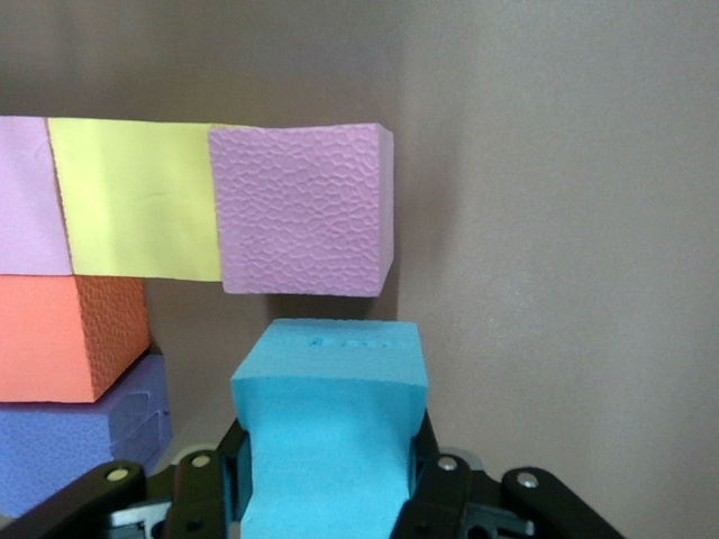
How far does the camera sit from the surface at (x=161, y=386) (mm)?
246mm.

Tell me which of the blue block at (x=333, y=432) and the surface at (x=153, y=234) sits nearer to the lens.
Should be the blue block at (x=333, y=432).

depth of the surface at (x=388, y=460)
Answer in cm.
About 13.3cm from the camera.

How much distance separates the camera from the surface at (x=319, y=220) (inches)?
It's about 5.9in away.

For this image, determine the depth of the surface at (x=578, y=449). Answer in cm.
Estimated at 23.1cm.

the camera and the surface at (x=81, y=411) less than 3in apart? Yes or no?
no

